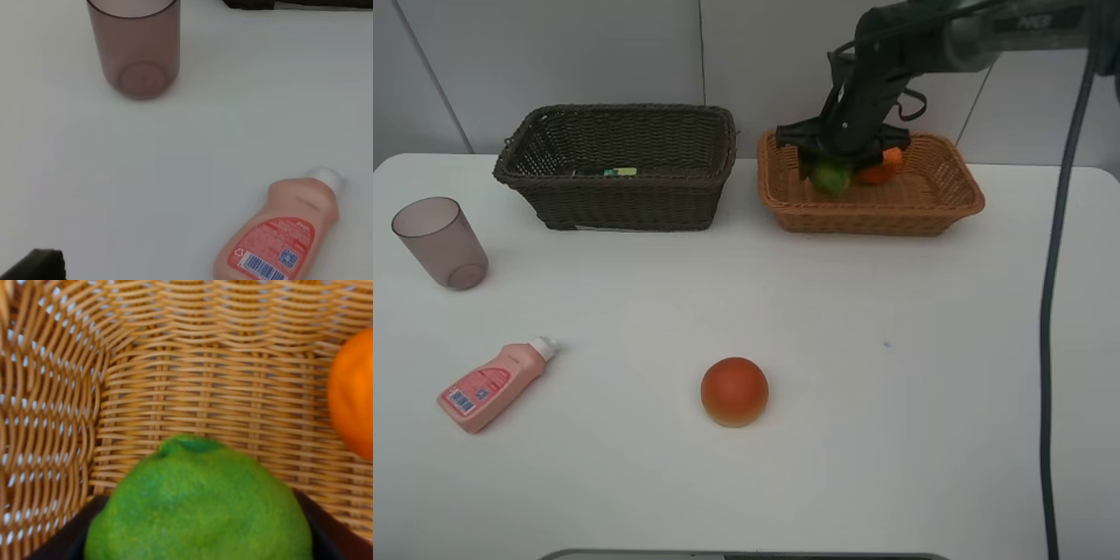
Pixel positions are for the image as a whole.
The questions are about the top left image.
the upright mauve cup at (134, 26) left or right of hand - Left
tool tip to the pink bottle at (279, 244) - 9.7 inches
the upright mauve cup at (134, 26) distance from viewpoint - 15.1 inches
